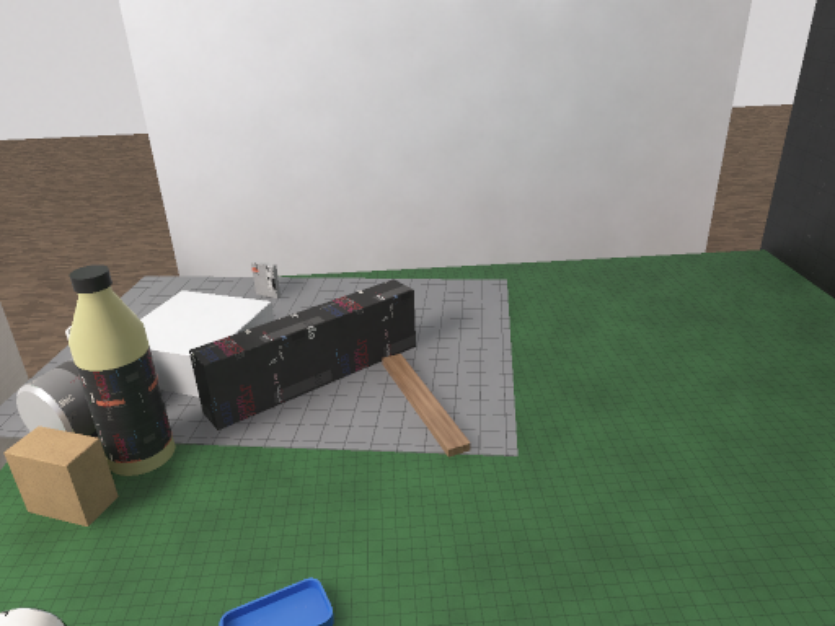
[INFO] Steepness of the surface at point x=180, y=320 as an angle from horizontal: 0°
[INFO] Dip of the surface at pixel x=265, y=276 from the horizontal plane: 89°
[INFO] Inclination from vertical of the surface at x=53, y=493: 0°
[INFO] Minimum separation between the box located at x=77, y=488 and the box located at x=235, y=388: 11.1 centimetres
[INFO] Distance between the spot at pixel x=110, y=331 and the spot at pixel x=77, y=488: 13.0 centimetres
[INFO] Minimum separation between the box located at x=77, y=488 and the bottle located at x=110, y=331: 2.4 centimetres
